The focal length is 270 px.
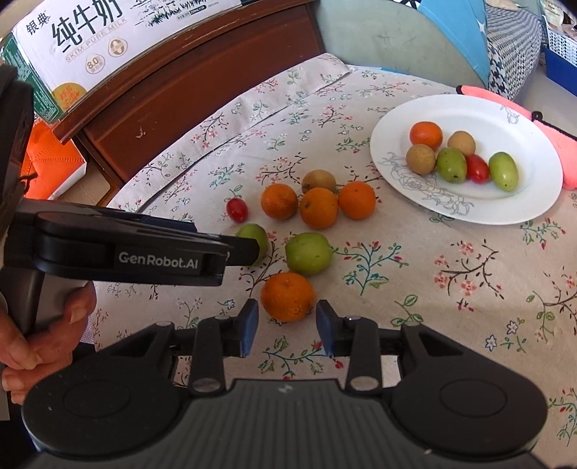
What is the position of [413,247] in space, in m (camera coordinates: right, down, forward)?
(0.095, 0.003, 0.182)

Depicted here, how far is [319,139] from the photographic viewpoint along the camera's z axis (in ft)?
0.98

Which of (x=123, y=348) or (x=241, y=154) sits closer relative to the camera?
(x=123, y=348)

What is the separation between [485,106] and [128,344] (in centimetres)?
38.3

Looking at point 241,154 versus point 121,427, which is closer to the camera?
point 121,427

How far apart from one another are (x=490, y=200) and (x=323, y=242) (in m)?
0.15

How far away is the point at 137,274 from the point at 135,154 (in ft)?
1.09

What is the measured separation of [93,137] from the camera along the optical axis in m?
0.29

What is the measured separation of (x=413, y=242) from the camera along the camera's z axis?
18.4 centimetres

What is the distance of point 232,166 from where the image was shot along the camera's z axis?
32.3cm

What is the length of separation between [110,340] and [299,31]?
565mm

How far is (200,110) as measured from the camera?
0.37 meters

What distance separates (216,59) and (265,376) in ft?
1.38

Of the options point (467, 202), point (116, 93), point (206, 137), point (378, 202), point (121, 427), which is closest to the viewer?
point (121, 427)

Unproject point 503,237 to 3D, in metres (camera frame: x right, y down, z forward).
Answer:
(0.171, -0.004, 0.158)

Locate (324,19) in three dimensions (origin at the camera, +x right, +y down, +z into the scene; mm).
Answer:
(79, -439, 388)

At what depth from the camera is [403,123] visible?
260 millimetres

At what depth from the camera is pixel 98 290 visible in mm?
281

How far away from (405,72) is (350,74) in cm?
10.1

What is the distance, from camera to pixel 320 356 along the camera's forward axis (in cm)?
16.1

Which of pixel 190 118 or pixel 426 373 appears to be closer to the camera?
pixel 426 373

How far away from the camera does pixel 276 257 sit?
219mm

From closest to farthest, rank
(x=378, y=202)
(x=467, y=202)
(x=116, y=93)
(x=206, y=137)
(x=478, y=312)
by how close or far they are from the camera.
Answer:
1. (x=478, y=312)
2. (x=467, y=202)
3. (x=378, y=202)
4. (x=116, y=93)
5. (x=206, y=137)
